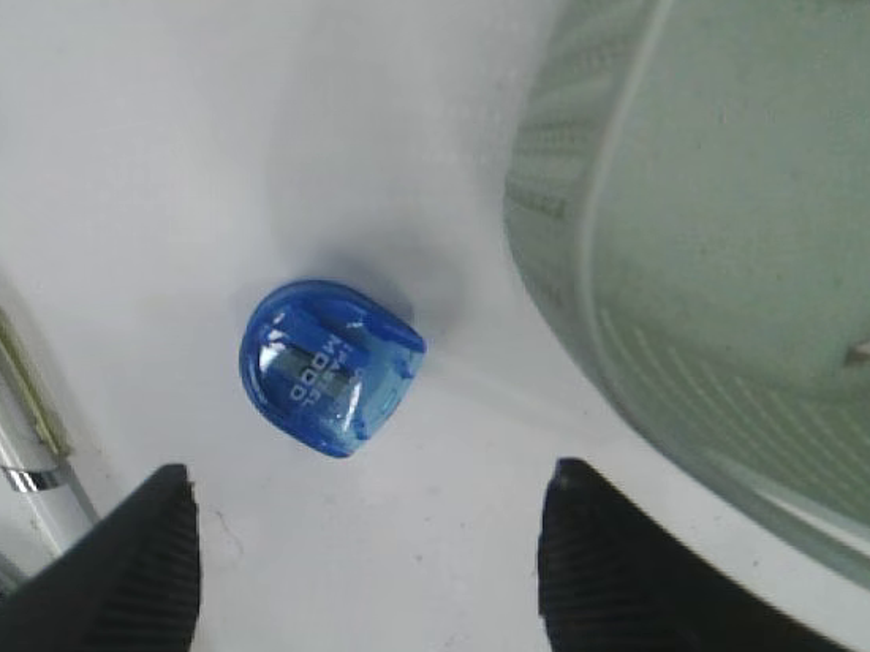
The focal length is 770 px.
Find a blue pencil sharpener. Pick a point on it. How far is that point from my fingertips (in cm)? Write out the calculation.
Where the fingertips would meet: at (367, 484), depth ≈ 12.1 cm
Blue pencil sharpener: at (328, 360), depth ≈ 17.8 cm
Forward = object depth − fingertip depth = 17.8 − 12.1 = 5.7 cm
Right of the fingertips ≈ -1.0 cm
Down from the fingertips ≈ -1.7 cm
Total distance = √(forward² + right² + down²) = √(5.7² + (-1.0)² + (-1.7)²) = 6.0 cm
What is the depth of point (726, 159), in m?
0.188
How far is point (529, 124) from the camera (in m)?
0.185
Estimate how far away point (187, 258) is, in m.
0.187
